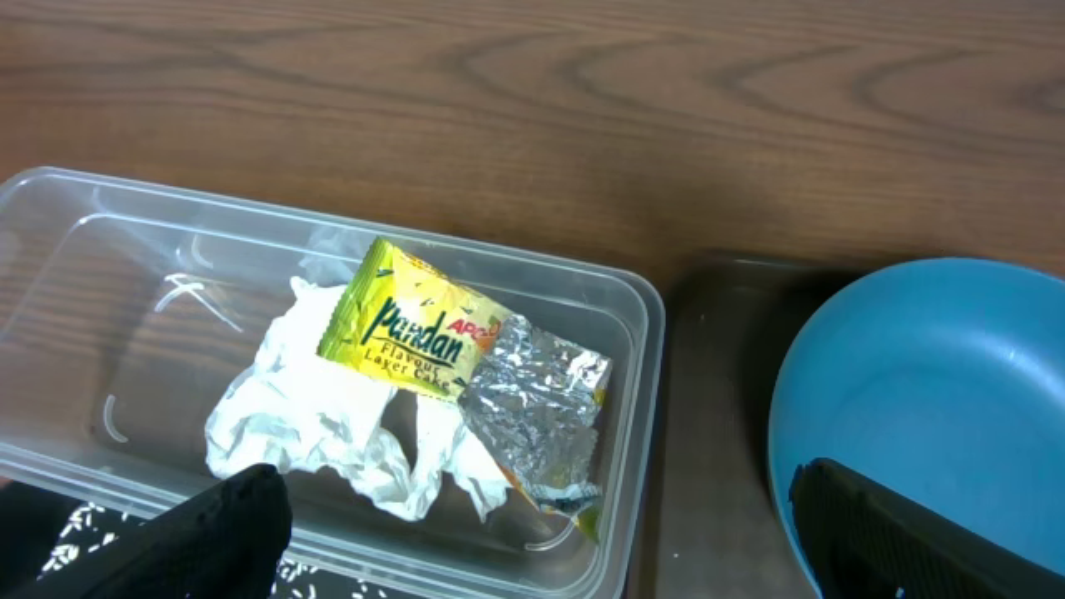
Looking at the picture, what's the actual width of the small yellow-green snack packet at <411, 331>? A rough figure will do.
About 6 centimetres.
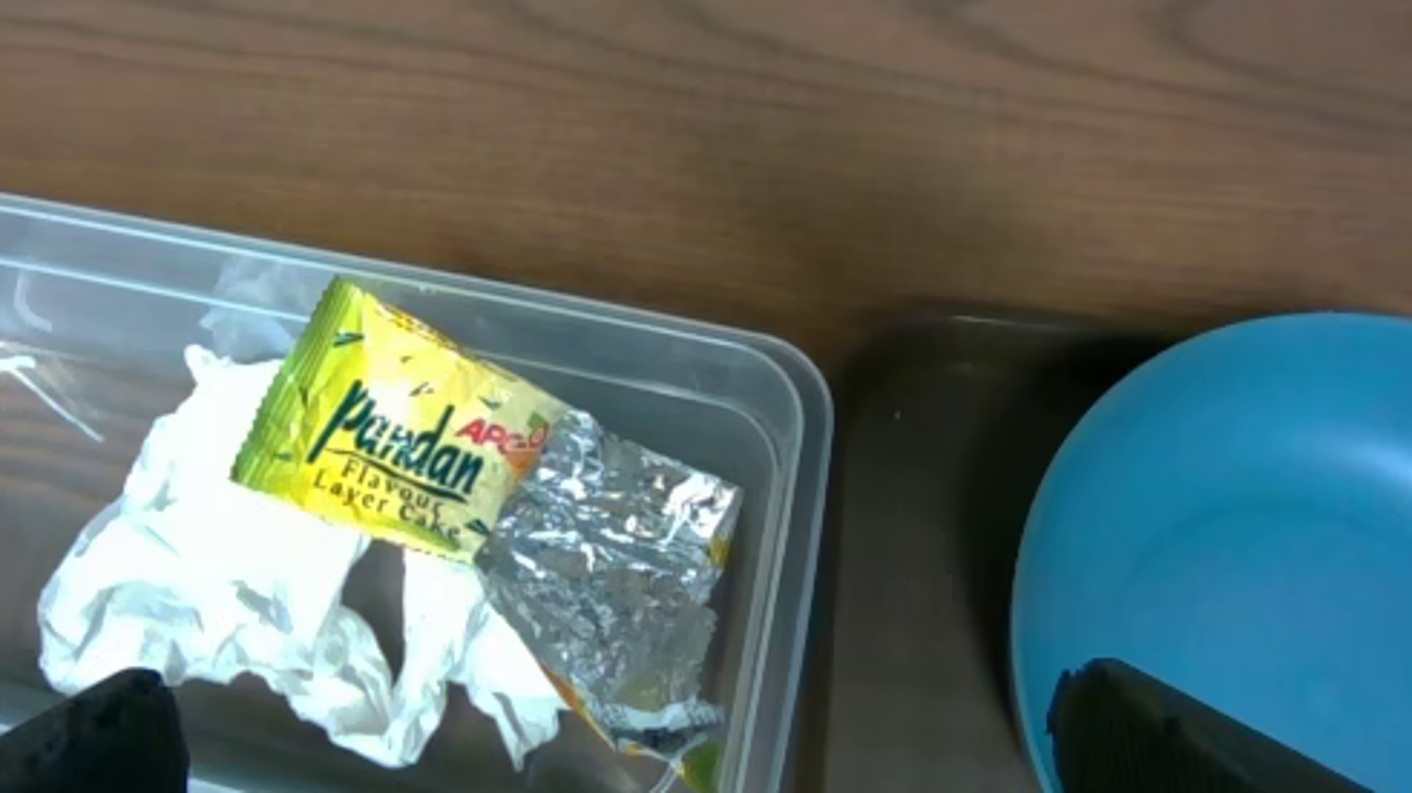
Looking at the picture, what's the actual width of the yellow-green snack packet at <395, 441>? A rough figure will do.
About 6 centimetres.
